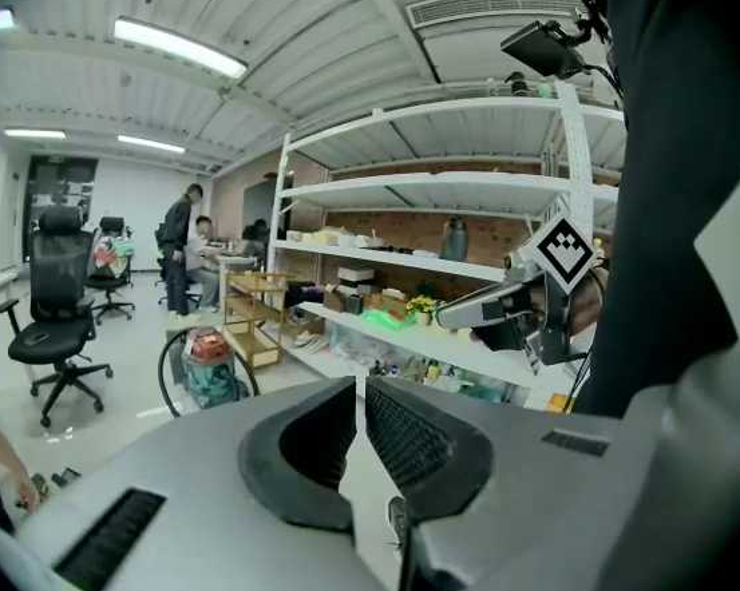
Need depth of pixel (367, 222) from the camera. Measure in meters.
About 1.86 metres.
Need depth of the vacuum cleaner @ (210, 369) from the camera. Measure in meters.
About 0.95 metres.
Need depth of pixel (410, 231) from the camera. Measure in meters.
About 1.66 metres.
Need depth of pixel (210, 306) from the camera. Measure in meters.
About 2.38 metres.
